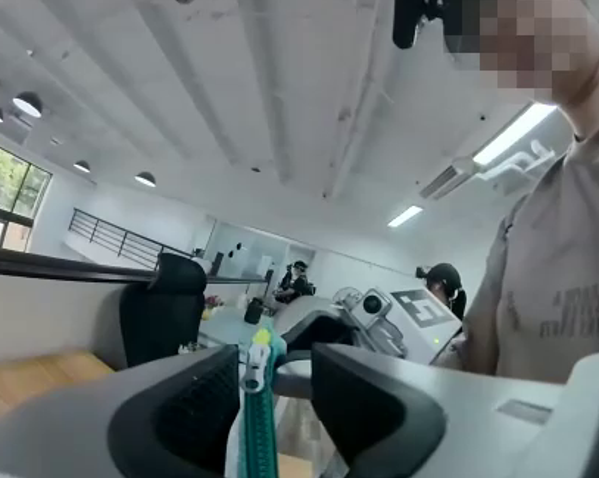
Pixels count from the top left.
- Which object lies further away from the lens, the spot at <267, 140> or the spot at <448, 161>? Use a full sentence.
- In this photo, of the spot at <267, 140> and the spot at <448, 161>, the more distant one is the spot at <267, 140>.
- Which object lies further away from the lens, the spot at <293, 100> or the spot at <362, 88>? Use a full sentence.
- In this photo, of the spot at <293, 100> and the spot at <362, 88>, the more distant one is the spot at <293, 100>.
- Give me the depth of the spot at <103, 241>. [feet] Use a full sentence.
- The range from the camera to the spot at <103, 241> is 16.3 feet.
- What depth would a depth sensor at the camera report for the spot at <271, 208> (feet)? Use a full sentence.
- The spot at <271, 208> is at a depth of 18.7 feet.
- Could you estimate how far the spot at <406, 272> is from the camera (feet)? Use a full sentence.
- The z-distance from the camera to the spot at <406, 272> is 16.8 feet.
